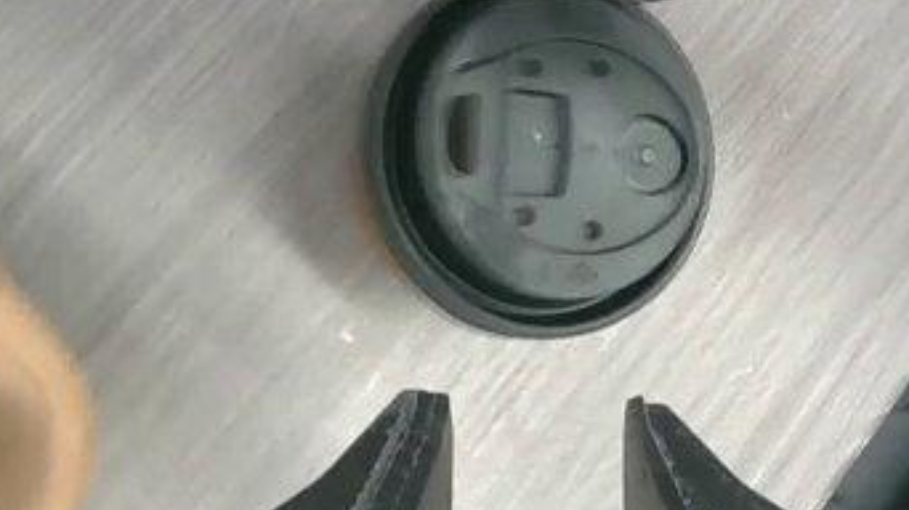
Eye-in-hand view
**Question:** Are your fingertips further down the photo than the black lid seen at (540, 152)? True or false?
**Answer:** True.

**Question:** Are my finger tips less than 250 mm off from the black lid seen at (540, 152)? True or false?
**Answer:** True.

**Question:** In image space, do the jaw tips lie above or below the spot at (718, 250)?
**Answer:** Below.

